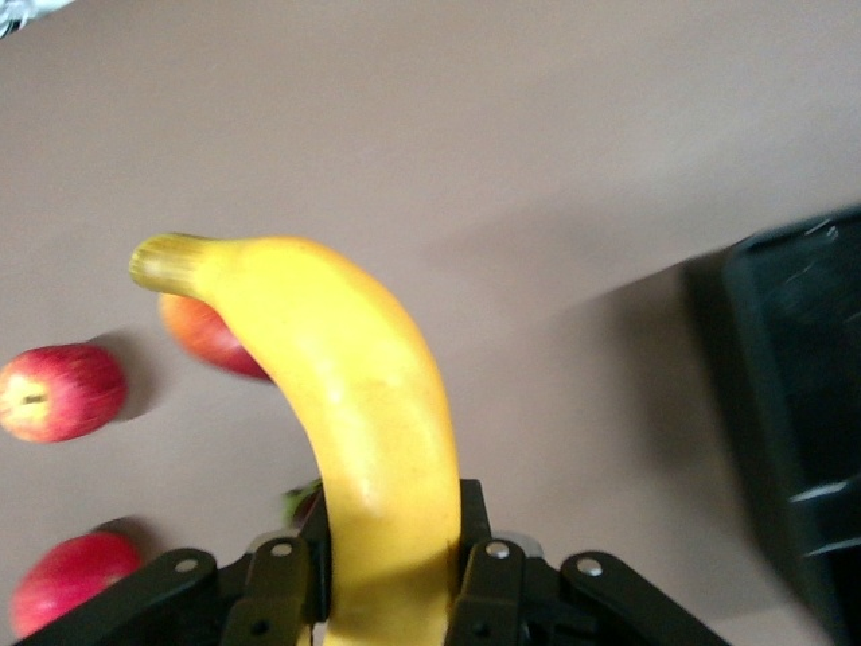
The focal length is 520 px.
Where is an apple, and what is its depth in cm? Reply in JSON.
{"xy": [61, 390], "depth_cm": 34.9}
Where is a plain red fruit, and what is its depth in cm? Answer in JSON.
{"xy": [90, 561], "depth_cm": 37.1}
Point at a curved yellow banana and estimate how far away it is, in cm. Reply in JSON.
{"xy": [347, 357], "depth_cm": 12.1}
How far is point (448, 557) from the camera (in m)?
0.122
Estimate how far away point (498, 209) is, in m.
0.363
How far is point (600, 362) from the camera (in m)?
0.366
